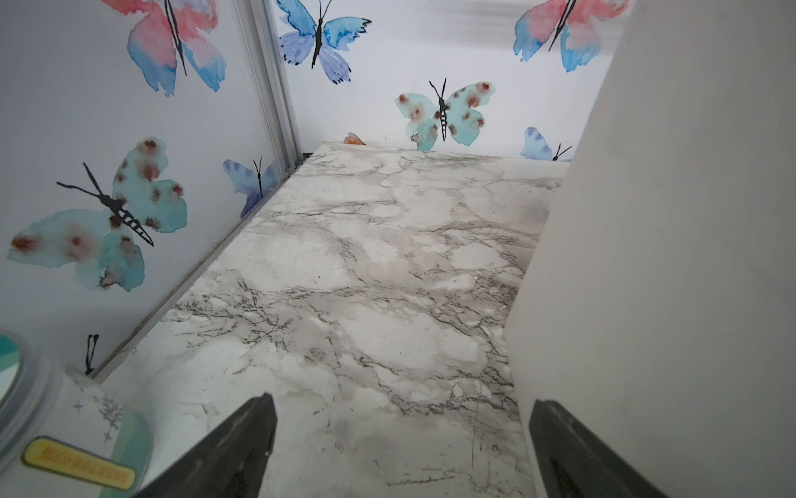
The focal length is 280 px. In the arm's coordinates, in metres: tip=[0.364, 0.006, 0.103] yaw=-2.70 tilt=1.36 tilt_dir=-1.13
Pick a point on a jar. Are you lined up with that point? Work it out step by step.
Jar: at (76, 445)
Spot straight below the gripper: (396, 487)
Error right in the image ≈ -0.139 m
Error up in the image ≈ 0.001 m
Image right, in the arm's axes = (cos(yaw), sin(yaw)) = (cos(-2.70), sin(-2.70)) = (-0.904, -0.427)
Image up, in the arm's axes = (-sin(yaw), cos(yaw)) = (0.427, -0.904)
Move = error right × image right + error up × image up = -0.139 × (-0.904, -0.427) + 0.001 × (0.427, -0.904) = (0.126, 0.058) m
Goal = tip + move = (0.364, 0.006) + (0.126, 0.058) = (0.490, 0.064) m
Length of the move = √(0.126² + 0.058²) = 0.139 m
Lined up (within 0.02 m)? 0.139 ≥ 0.02, so no
